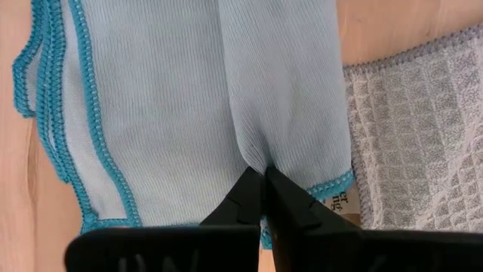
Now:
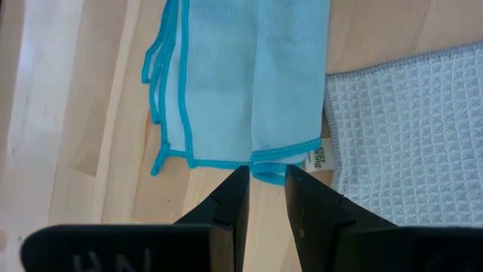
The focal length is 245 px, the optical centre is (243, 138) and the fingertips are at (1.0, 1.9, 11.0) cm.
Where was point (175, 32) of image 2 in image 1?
[62, 22]
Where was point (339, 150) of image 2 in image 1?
[367, 187]
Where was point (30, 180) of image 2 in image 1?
out of view
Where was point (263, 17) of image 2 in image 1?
out of view
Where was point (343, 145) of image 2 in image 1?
[372, 178]
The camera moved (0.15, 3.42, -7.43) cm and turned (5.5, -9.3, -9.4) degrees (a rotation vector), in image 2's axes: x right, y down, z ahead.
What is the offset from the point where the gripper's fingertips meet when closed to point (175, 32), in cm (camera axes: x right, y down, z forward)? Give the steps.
Match in image 1: (62, 22)
Lens distortion: small
Without the rotation = (62, 22) rotated by (-5.5, 9.3, 9.4) degrees = (139, 37)
Parallax in x = 139 - 175 = -36 px
Pixels from centre = 139 - 243 = -104 px
Depth = (focal length * move right - pixels from centre * move ahead) / parallax = (245 * 0.15 - (-104) * (-7.43)) / (-36) = (36.75 - 772.72) / (-36) = -735.97 / (-36) = 20.4 cm
Right of the camera = (x - centre x) * depth / focal length = (175 - 243) * 20.4 / 245 = -5.7 cm
Down from the camera = (y - centre y) * depth / focal length = (32 - 138) * 20.4 / 245 = -8.8 cm
Offset = (right, down, depth) - fingertips = (-5.7, -8.8, 20.4) - (1.0, 1.9, 11.0) = (-6.7, -10.7, 9.4) cm
If I closed now, would that point be between the fingertips? no
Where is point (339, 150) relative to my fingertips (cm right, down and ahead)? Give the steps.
Match in image 1: (367, 187)
Lens distortion: small
Without the rotation = (367, 187) rotated by (-5.5, 9.3, 9.4) degrees = (413, 245)
Parallax in y = 245 - 150 = 95 px
Pixels from centre = 245 - 138 = 107 px
Depth = (focal length * move down - pixels from centre * move ahead) / parallax = (245 * 3.42 - 107 * (-7.43)) / 95 = (837.9 - (-795.01)) / 95 = 1632.91 / 95 = 17.2 cm
Right of the camera = (x - centre x) * depth / focal length = (339 - 243) * 17.2 / 245 = 6.7 cm
Down from the camera = (y - centre y) * depth / focal length = (150 - 138) * 17.2 / 245 = 0.8 cm
Offset = (right, down, depth) - fingertips = (6.7, 0.8, 17.2) - (1.0, 1.9, 11.0) = (5.7, -1.1, 6.2) cm
If I closed now, would that point be between the fingertips? no
